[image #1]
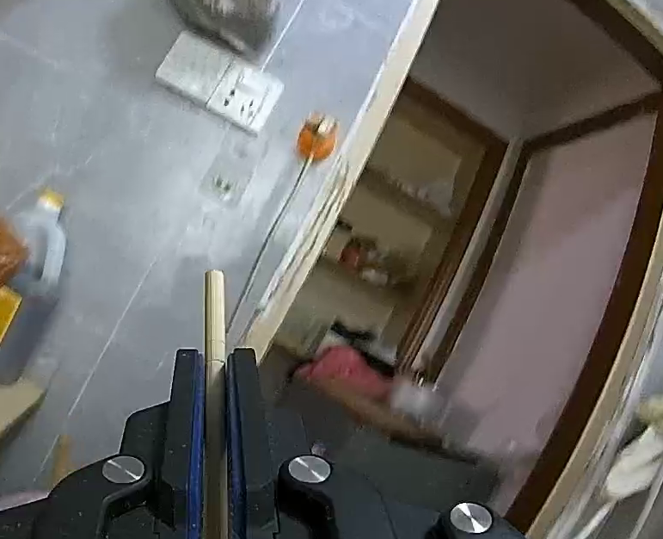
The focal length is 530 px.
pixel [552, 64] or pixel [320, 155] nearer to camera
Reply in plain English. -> Weighing pixel [552, 64] against pixel [320, 155] for camera distance, the nearer is pixel [320, 155].
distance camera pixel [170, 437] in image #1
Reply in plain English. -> The camera sees pixel [170, 437] in image #1 at a depth of 3.4 inches.
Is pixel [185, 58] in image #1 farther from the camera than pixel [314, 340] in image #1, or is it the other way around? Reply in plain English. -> Between pixel [185, 58] in image #1 and pixel [314, 340] in image #1, the object deeper in the scene is pixel [314, 340] in image #1.
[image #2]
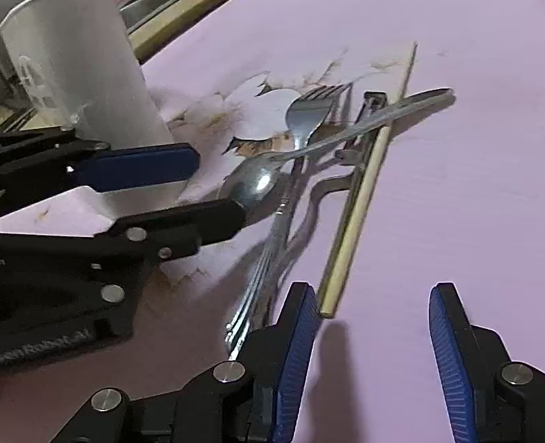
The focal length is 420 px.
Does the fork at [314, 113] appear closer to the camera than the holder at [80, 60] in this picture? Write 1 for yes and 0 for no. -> 0
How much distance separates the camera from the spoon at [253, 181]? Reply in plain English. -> The spoon at [253, 181] is at a depth of 8.0 inches.
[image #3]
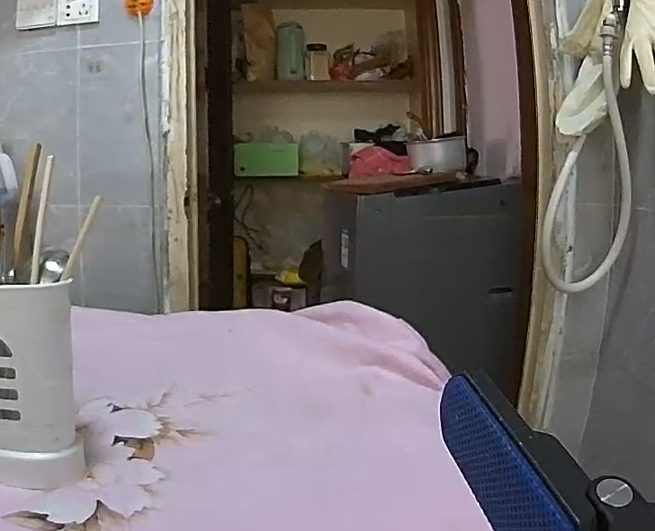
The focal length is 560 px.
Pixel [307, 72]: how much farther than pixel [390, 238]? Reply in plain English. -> The front-to-back separation from pixel [390, 238] back to pixel [307, 72] is 32.2 inches.
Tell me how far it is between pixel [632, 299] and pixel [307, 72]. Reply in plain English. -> Between pixel [632, 299] and pixel [307, 72], the distance is 64.3 inches.
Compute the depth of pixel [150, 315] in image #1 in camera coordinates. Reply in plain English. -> From the lens, pixel [150, 315] in image #1 is about 27.0 inches away.
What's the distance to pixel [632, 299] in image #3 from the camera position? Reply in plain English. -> The range from the camera to pixel [632, 299] in image #3 is 35.9 inches.
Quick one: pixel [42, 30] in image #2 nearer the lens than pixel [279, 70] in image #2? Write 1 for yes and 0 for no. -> 1
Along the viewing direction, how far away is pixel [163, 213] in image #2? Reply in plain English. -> Along the camera's viewing axis, pixel [163, 213] in image #2 is 6.0 inches out.
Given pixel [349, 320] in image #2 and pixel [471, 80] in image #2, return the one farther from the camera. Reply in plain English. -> Of the pair pixel [349, 320] in image #2 and pixel [471, 80] in image #2, the one farther out is pixel [471, 80] in image #2.
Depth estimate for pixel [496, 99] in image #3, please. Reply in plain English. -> Pixel [496, 99] in image #3 has a depth from the camera of 66.0 inches.
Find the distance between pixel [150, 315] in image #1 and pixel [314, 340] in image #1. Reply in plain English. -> The 3D distance between pixel [150, 315] in image #1 and pixel [314, 340] in image #1 comes to 52.7 inches.
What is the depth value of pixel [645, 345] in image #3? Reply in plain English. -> Relative to the camera, pixel [645, 345] in image #3 sits at a depth of 34.0 inches.
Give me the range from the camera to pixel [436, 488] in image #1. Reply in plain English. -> Pixel [436, 488] in image #1 sits 48.2 inches from the camera.
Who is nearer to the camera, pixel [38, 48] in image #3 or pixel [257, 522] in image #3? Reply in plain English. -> Of pixel [38, 48] in image #3 and pixel [257, 522] in image #3, nearest the camera position is pixel [257, 522] in image #3.
